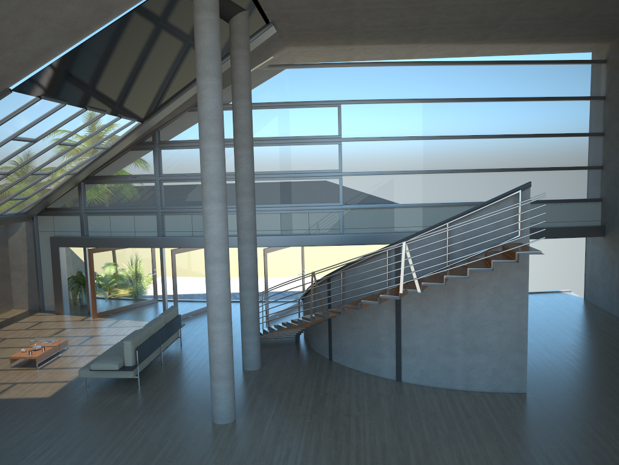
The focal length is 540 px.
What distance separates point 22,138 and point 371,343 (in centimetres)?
762

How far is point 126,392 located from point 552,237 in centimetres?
1133

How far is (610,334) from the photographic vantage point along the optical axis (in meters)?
12.5

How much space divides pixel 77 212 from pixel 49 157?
146 inches

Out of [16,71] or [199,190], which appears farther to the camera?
[199,190]

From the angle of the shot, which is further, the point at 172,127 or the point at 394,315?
the point at 172,127

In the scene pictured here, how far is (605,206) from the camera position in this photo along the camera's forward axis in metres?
14.6

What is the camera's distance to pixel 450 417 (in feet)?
27.7

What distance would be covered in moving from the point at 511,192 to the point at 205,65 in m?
5.30

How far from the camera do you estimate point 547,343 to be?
11.9 m

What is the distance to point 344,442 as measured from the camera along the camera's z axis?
25.4 ft

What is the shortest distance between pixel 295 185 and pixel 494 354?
23.0ft

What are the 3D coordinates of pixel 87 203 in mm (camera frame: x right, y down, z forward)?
(-6327, -835, 15267)

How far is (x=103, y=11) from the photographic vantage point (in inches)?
295

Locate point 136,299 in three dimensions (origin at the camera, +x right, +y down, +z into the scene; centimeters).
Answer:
(-524, 202, 1621)

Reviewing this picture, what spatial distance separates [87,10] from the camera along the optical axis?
7.28 meters

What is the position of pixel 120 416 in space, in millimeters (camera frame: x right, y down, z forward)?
(-3091, 3002, 8772)

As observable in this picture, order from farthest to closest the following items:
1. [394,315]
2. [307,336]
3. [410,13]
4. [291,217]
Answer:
[291,217], [307,336], [410,13], [394,315]

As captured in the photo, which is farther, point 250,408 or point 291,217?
point 291,217

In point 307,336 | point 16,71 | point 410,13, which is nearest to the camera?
point 16,71

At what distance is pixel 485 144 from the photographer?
14371mm

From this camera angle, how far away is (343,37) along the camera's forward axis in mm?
12949

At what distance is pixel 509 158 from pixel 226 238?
9.39m
